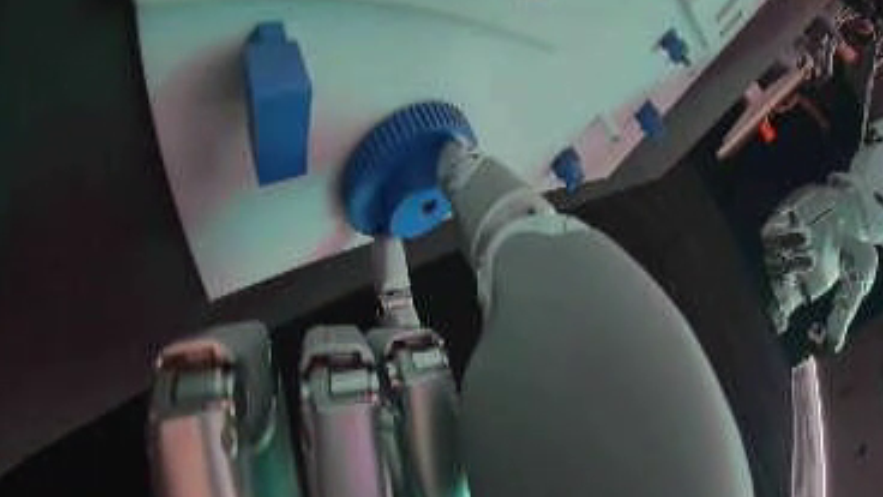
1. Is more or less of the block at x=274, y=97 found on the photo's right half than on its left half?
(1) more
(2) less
2
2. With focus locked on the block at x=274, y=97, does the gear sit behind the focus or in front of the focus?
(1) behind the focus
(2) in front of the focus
1
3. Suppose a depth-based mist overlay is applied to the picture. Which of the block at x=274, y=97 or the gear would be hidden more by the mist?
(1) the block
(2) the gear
2
